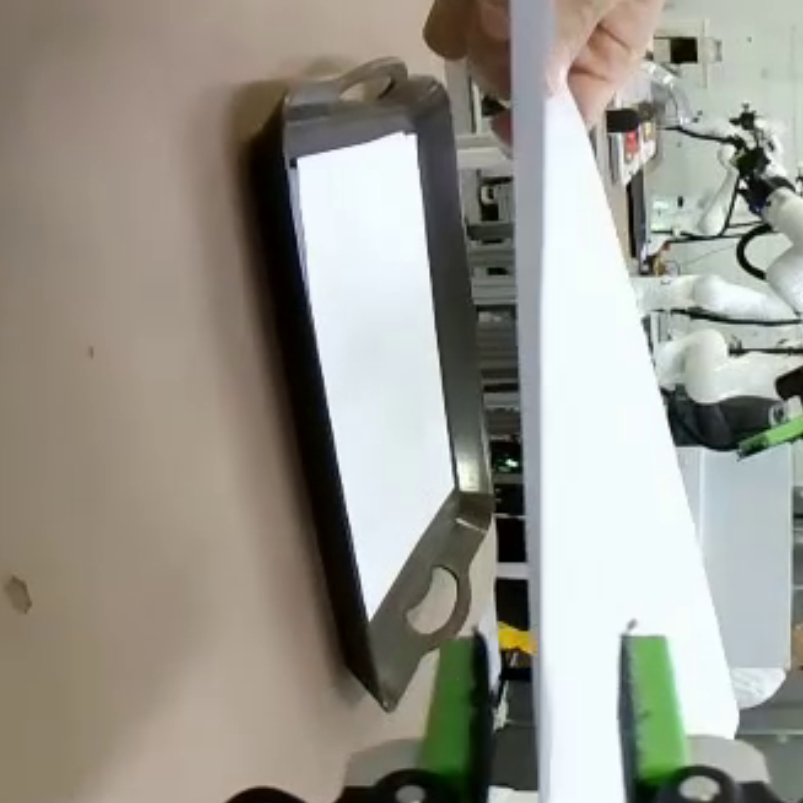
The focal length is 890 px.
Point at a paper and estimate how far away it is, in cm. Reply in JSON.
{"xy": [359, 195], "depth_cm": 55.7}
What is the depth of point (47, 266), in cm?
29.3
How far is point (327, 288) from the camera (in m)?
0.518
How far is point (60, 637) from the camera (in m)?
0.298
